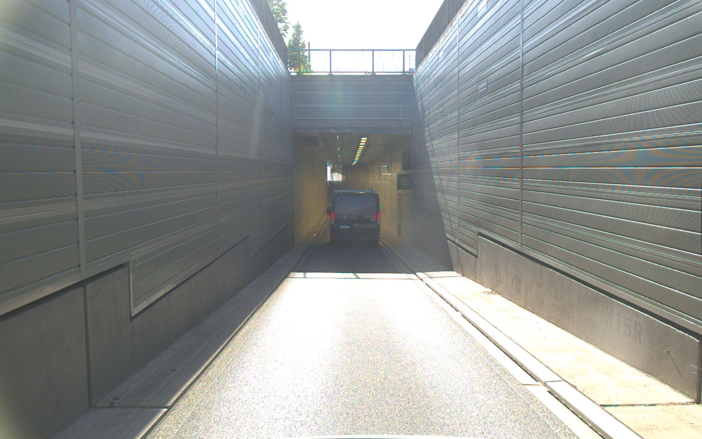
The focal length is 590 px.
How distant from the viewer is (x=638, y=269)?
587 centimetres

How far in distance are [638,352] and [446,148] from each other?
10.9 m

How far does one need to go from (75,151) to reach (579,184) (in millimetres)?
5639

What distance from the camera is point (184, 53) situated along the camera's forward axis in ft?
23.8

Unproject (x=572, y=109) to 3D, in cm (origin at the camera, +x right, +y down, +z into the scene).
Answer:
(273, -128, 747)

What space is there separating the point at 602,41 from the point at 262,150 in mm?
9249

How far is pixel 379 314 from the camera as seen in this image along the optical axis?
890cm

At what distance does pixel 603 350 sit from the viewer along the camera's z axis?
648 cm

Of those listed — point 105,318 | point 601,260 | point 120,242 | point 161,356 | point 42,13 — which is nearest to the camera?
point 42,13

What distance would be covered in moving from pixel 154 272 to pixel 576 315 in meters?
5.09

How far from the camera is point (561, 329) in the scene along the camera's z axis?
762 centimetres

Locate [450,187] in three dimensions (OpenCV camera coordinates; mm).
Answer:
(2505, -717, 15770)

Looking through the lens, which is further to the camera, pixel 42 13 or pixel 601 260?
pixel 601 260

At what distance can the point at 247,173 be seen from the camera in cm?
1209

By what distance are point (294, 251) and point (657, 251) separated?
1581 centimetres

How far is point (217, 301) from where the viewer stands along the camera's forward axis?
911cm

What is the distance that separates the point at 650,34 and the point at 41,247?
17.8ft

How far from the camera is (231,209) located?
10389 mm

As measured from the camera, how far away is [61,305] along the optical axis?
4105 millimetres

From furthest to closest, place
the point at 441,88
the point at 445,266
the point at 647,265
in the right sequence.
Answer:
the point at 441,88 > the point at 445,266 > the point at 647,265

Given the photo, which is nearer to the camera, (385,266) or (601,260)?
(601,260)

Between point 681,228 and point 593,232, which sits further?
point 593,232

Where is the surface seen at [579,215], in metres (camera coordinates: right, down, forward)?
(2.74, 0.00, 7.28)
